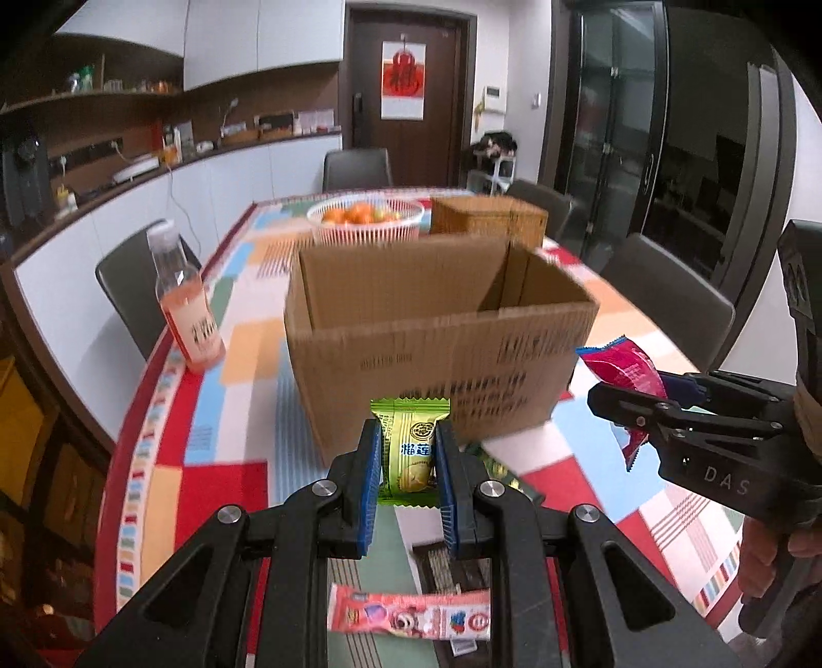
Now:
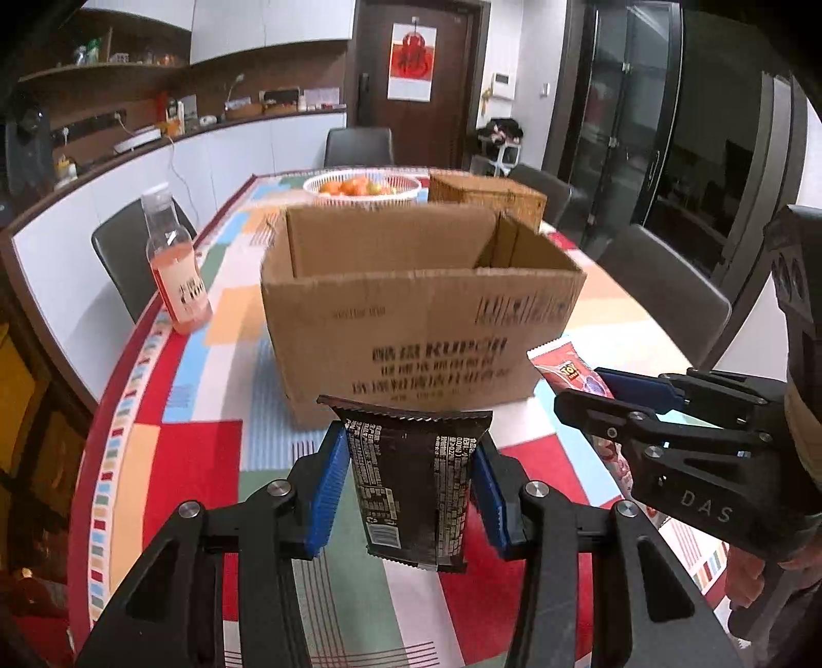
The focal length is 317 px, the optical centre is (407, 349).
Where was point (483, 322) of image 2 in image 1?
[504, 359]
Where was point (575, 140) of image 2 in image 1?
[569, 149]
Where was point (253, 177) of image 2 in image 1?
[253, 205]
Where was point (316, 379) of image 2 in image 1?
[346, 425]
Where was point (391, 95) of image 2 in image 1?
[384, 115]
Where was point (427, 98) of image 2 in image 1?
[420, 116]
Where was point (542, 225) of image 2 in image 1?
[545, 241]
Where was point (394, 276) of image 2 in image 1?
[421, 324]
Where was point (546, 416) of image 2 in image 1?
[563, 439]
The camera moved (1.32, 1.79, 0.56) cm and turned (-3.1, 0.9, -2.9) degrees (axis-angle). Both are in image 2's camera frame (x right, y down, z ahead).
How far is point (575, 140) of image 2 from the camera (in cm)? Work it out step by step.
Same point in image 1: (569, 149)
Lens distortion: too large to triangulate
Estimated depth: about 143.5 cm
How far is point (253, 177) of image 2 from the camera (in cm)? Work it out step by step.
Same point in image 1: (253, 205)
Lens distortion: too large to triangulate
Estimated depth: about 97.8 cm
